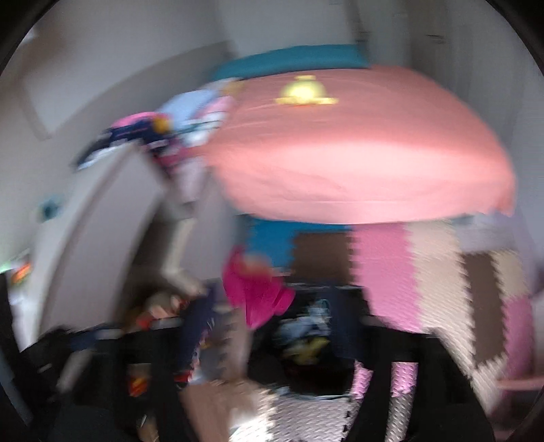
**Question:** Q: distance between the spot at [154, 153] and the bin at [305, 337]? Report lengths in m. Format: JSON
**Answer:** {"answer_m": 0.876}

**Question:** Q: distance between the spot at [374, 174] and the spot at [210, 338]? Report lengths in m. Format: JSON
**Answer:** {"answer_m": 0.945}

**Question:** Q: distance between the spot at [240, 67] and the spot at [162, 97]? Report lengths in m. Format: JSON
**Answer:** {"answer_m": 0.798}

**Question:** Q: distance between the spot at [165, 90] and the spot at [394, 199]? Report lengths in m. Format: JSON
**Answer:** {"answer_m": 1.483}

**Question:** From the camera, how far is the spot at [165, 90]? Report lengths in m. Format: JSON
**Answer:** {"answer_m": 1.029}

